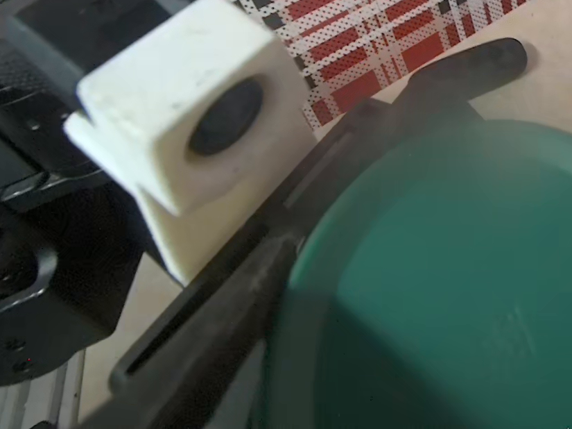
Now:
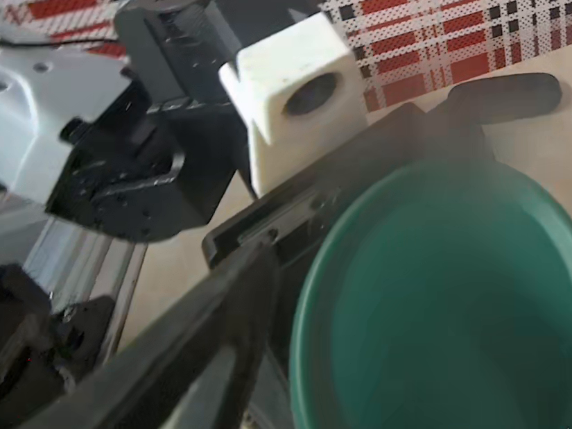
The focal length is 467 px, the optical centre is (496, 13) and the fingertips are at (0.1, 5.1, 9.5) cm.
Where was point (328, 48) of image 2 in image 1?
[238, 40]
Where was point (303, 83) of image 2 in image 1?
[208, 104]
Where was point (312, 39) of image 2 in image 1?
[207, 33]
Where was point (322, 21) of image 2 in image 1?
[220, 6]
